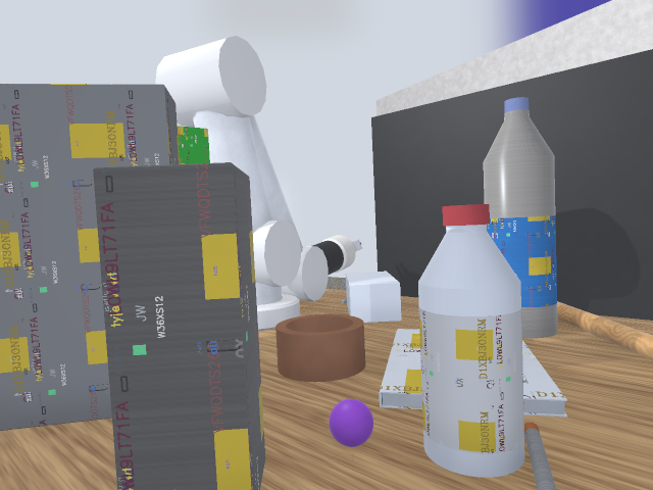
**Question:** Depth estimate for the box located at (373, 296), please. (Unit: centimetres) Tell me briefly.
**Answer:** Around 68.5 cm.

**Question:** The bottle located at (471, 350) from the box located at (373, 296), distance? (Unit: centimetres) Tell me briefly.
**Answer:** Just about 41.8 cm.

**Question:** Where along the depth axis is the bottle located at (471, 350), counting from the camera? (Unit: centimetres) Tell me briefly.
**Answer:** Somewhere near 26.8 cm.

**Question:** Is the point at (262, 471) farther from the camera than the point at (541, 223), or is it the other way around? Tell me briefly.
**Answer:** That would be the point at (541, 223).

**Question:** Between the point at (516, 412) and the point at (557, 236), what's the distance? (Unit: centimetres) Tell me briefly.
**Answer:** Looks like 74.0 cm.

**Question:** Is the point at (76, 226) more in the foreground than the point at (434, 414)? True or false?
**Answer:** False.

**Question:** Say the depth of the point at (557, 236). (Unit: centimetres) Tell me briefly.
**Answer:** The point at (557, 236) sits about 91.0 cm away.

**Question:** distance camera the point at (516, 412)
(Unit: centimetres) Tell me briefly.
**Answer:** I'd estimate 27.6 cm.

